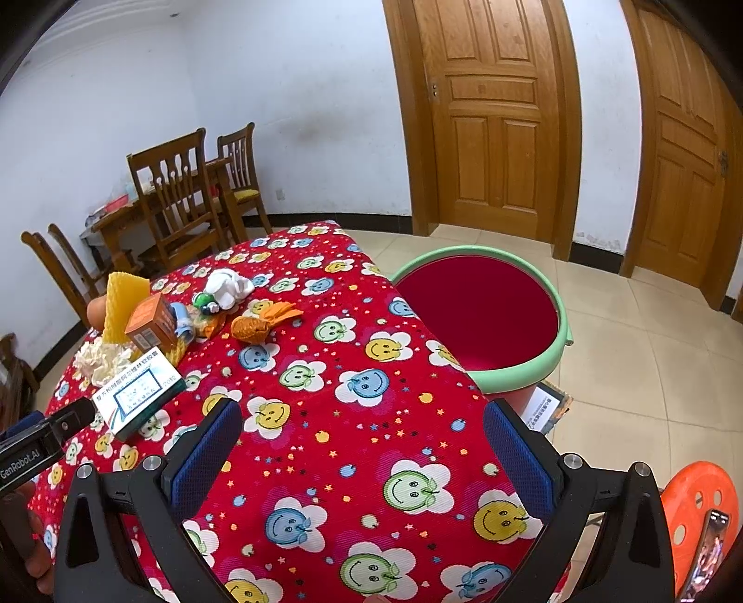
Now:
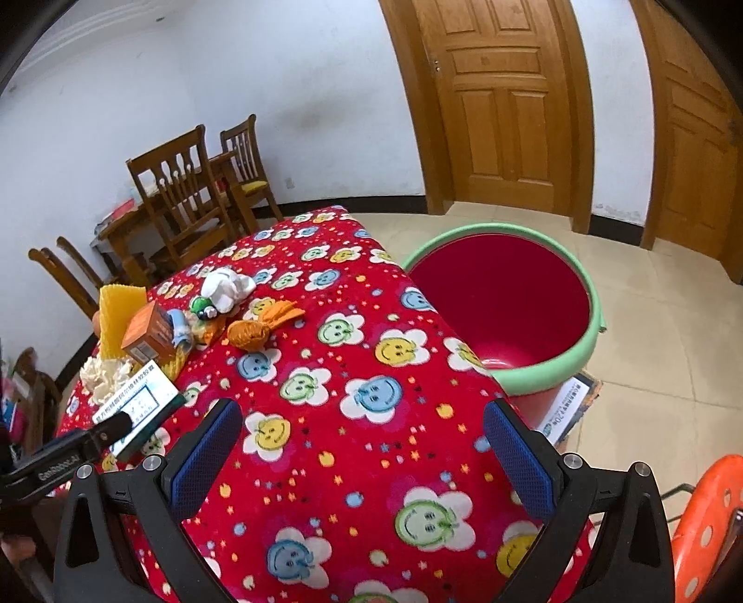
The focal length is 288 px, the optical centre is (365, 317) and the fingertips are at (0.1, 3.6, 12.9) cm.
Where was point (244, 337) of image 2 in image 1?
[249, 330]
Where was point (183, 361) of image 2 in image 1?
[183, 351]
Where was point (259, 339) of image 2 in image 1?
[262, 332]
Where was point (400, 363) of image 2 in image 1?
[387, 359]
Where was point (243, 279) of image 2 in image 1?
[244, 280]
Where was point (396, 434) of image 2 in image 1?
[384, 416]
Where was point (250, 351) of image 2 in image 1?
[252, 343]
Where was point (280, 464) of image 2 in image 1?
[279, 442]
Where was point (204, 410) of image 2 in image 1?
[206, 396]
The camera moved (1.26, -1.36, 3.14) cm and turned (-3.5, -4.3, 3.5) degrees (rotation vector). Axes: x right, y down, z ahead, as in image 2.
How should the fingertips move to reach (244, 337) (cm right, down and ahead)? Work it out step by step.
Same point in image 1: (249, 330)
Lens distortion: small
Corrected for the turn = (249, 330) rotated by (3.5, 4.3, -3.5) degrees = (274, 318)
Parallax in x = 274 − 244 = 30 px
Pixels from centre = 274 − 365 = -91 px
Depth = (focal length × move right − pixels from centre × move ahead) ÷ parallax = (288 × 1.26 − (-91) × 3.14) ÷ 30 = (362.88 − (-285.74)) ÷ 30 = 648.62 ÷ 30 = 21.6 cm
Right of the camera ≈ -9.6 cm
Down from the camera ≈ 1.6 cm
From the fingertips = (right, down, depth) − fingertips = (-9.6, 1.6, 21.6) − (0.1, 3.6, 12.9) = (-9.7, -2.0, 8.7) cm
Between the fingers? no
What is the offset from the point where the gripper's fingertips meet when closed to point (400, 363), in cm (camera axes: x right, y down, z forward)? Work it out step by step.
Same point in image 1: (387, 359)
Lens distortion: small
Corrected for the turn = (387, 359) rotated by (3.5, 4.3, -3.5) degrees = (411, 339)
Parallax in y = 339 − 363 = -24 px
Pixels from centre = 339 − 317 = 22 px
Depth = (focal length × move down − pixels from centre × move ahead) ÷ parallax = (288 × (-1.36) − 22 × 3.14) ÷ (-24) = (-391.68 − 69.08) ÷ (-24) = -460.76 ÷ (-24) = 19.2 cm
Right of the camera = (x − centre x) × depth ÷ focal length = (400 − 365) × 19.2 ÷ 288 = 2.3 cm
Down from the camera = (y − centre y) × depth ÷ focal length = (363 − 317) × 19.2 ÷ 288 = 3.1 cm
From the fingertips = (right, down, depth) − fingertips = (2.3, 3.1, 19.2) − (0.1, 3.6, 12.9) = (2.2, -0.5, 6.3) cm
Between the fingers? no
